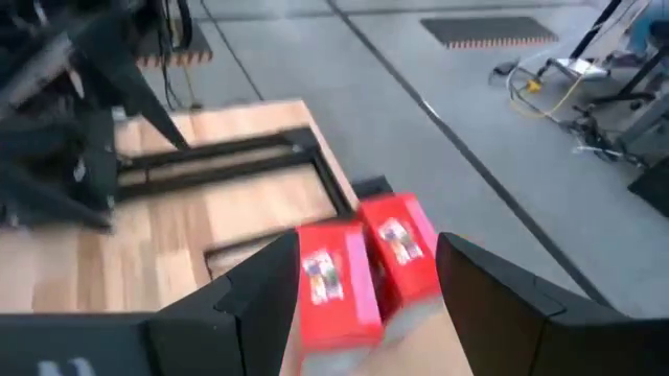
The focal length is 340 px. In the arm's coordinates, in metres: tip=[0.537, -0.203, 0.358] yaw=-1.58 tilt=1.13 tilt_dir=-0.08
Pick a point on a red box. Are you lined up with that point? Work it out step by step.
Red box: pixel (340, 318)
Where the gripper would land, going straight down: (330, 347)
Offset right in the picture ~ 0.005 m
Offset up in the picture ~ 0.014 m
Picture right, in the arm's axes = (cos(yaw), sin(yaw)) = (cos(-1.58), sin(-1.58)) = (-0.009, -1.000)
Picture up, in the arm's axes = (-sin(yaw), cos(yaw)) = (1.000, -0.009)
Move = offset right * picture right + offset up * picture up = 0.005 * (-0.009, -1.000) + 0.014 * (1.000, -0.009) = (0.014, -0.005) m
Target = tip + move = (0.537, -0.203) + (0.014, -0.005) = (0.551, -0.208) m
Length of the move = sqrt(0.014**2 + (-0.005)**2) = 0.015 m
Lined up (within 0.02 m)? 0.015 < 0.02, so yes
